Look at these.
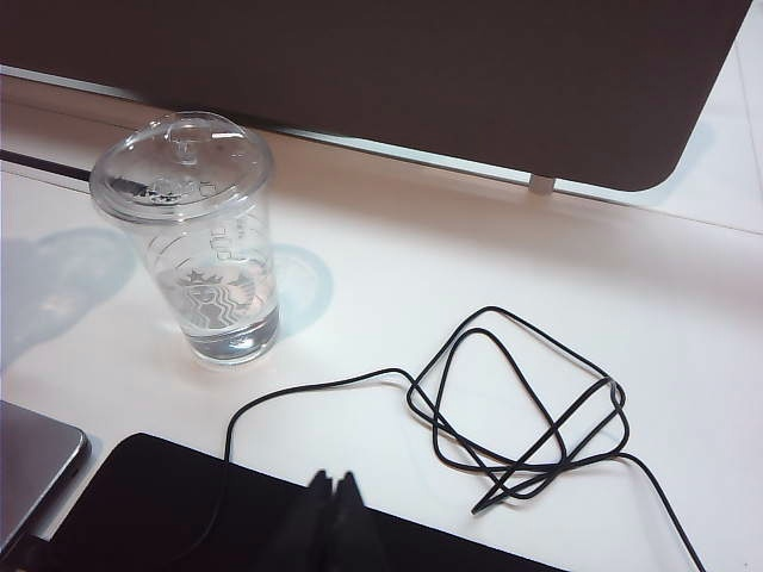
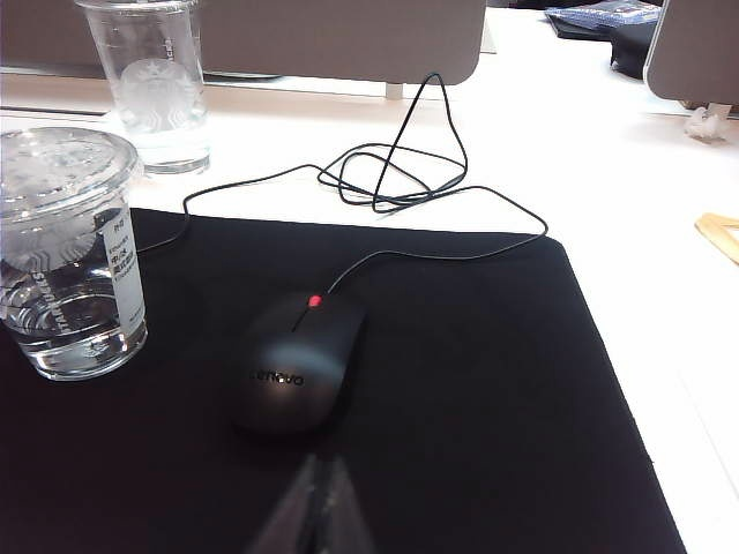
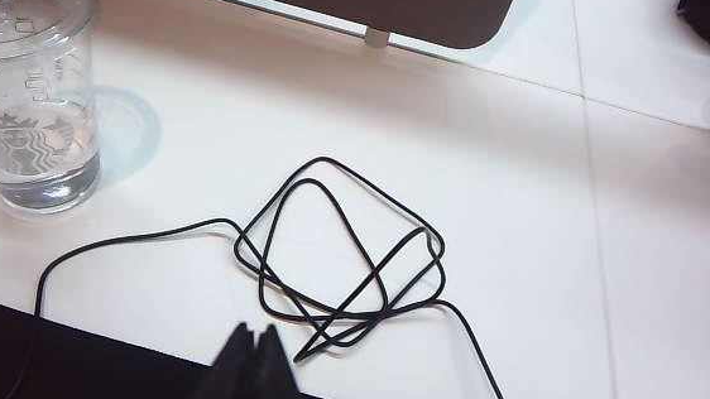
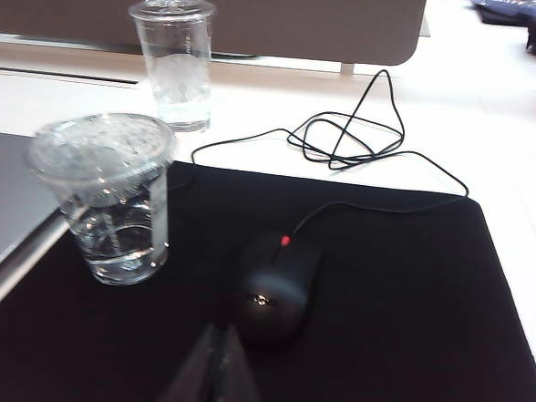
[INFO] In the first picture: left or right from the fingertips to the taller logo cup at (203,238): Left
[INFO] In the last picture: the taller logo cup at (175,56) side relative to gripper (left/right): Left
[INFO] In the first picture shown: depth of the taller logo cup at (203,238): 28.7 cm
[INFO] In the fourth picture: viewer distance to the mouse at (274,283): 27.5 cm
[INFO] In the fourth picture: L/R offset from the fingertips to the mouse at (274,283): Right: 1.5 cm
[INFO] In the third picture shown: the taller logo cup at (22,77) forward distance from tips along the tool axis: 19.3 cm
